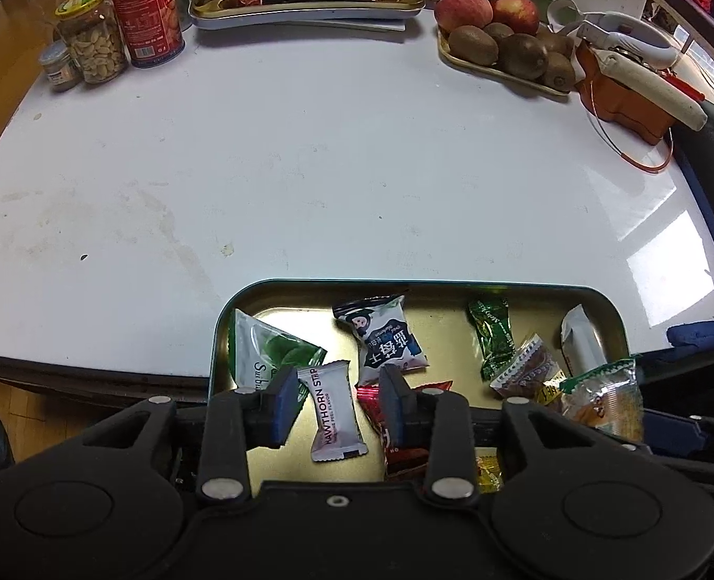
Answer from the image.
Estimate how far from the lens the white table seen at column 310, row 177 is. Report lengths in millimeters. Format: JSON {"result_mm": 328}
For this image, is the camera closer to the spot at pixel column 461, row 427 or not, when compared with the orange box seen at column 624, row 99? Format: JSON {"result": true}
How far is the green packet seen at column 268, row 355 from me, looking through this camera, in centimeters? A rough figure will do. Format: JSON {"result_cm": 24}
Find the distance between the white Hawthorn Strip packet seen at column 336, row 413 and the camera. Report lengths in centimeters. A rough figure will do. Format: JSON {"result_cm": 24}
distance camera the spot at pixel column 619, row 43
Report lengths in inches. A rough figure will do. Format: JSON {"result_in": 14}
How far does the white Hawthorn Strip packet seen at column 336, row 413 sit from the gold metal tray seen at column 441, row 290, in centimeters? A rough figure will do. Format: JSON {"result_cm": 11}
